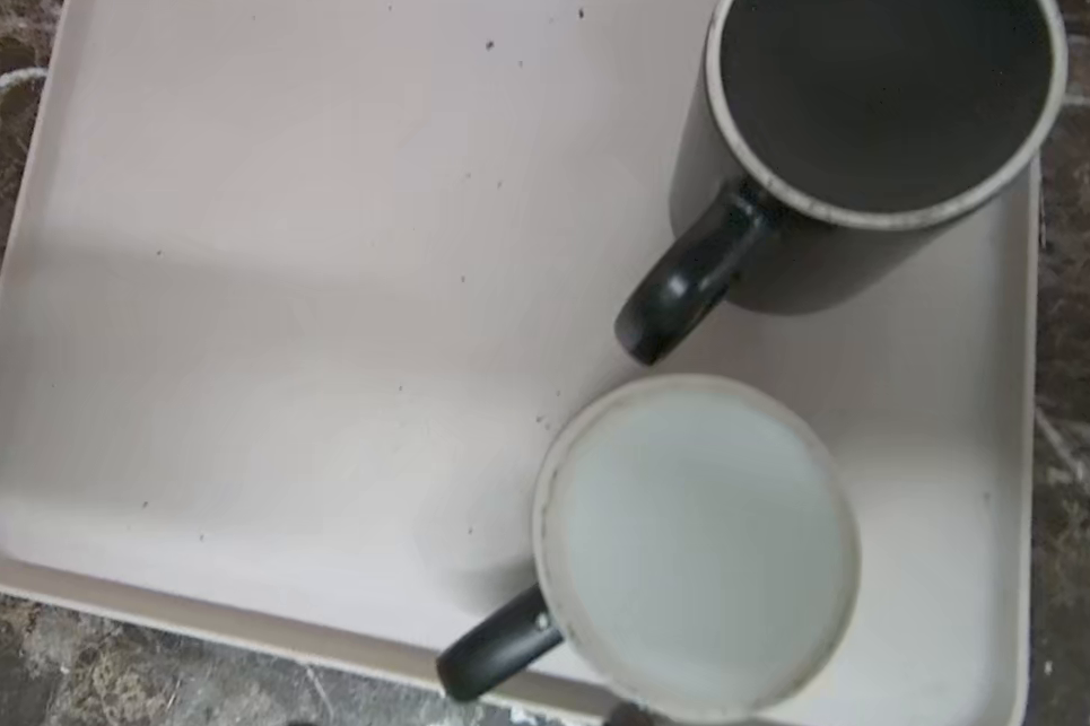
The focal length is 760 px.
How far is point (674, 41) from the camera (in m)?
0.290
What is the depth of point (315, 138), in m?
0.310
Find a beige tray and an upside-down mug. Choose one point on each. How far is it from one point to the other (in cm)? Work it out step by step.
Beige tray: pixel (299, 212), depth ≈ 30.6 cm
Upside-down mug: pixel (697, 543), depth ≈ 16.3 cm
Gap across the image ≈ 14.5 cm
Depth gap = 30.6 - 16.3 = 14.3 cm
Distance = √(gap across the image² + depth gap²) = √(14.5² + 14.3²) = 20.4 cm
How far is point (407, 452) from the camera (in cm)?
28.1
